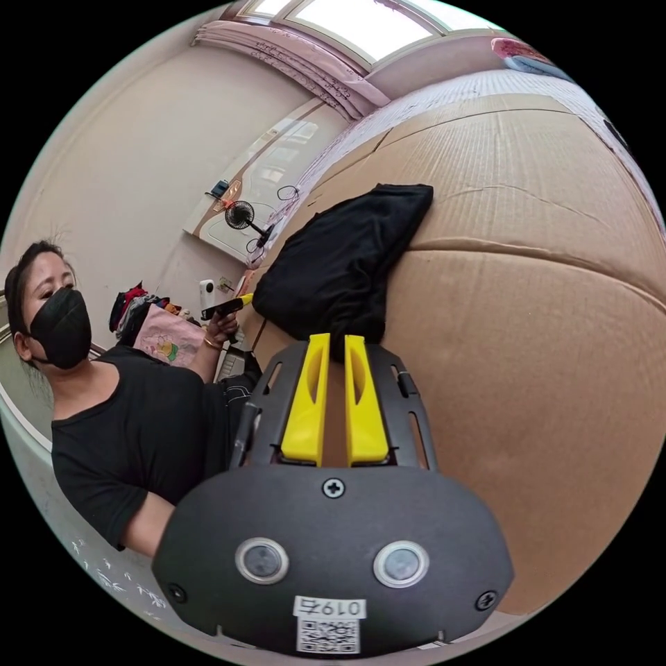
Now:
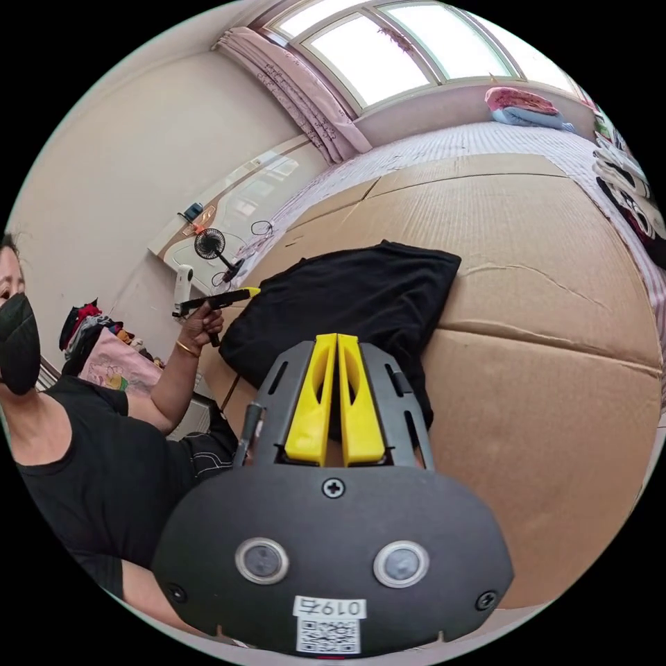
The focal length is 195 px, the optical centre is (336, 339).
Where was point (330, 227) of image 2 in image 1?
[344, 182]
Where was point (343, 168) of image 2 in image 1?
[363, 124]
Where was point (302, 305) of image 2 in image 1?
[311, 252]
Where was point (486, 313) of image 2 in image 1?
[453, 231]
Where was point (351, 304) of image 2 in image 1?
[344, 243]
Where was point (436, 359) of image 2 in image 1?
[400, 275]
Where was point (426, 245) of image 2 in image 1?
[413, 181]
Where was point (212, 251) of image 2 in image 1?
[243, 221]
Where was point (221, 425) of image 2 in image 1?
[253, 365]
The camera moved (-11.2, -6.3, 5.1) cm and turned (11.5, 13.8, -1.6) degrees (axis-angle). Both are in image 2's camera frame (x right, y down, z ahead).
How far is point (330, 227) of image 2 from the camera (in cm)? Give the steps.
Match in image 1: (344, 182)
Lens distortion: too large to triangulate
Depth ≈ 79.7 cm
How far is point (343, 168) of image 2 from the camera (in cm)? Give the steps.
Match in image 1: (363, 124)
Lens distortion: too large to triangulate
Depth ≈ 190.5 cm
